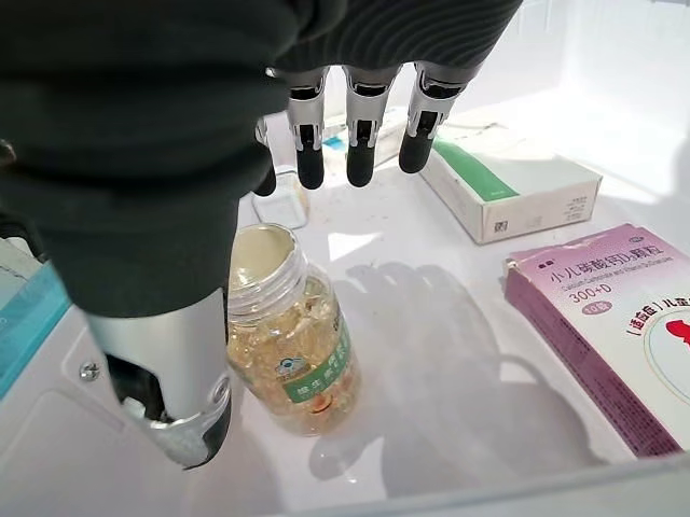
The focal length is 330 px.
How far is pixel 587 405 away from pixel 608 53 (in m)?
0.380

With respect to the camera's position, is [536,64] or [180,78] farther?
[536,64]

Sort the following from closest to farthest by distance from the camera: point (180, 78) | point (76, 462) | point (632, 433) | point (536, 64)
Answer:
1. point (180, 78)
2. point (632, 433)
3. point (76, 462)
4. point (536, 64)

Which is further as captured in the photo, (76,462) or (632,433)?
(76,462)

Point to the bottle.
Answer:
[290, 334]

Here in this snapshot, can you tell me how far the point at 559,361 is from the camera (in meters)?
0.172

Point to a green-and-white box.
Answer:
(507, 190)

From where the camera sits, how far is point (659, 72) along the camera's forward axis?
0.935 feet

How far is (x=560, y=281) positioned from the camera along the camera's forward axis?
172 mm

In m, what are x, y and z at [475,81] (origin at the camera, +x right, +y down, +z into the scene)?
(0.160, -0.214, 0.390)

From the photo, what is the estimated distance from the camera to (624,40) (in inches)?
12.52

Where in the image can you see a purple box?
(615,324)

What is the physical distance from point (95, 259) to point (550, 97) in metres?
0.474

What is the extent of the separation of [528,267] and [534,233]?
7.4 centimetres

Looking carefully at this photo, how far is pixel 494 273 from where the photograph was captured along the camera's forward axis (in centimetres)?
22.3

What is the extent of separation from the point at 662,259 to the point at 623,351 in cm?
6.1

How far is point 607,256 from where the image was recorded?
0.573 ft

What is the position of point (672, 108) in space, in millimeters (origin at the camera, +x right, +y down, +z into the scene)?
(283, -132, 277)

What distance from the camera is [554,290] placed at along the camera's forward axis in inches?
6.69

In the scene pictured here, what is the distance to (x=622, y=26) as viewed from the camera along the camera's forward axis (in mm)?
317
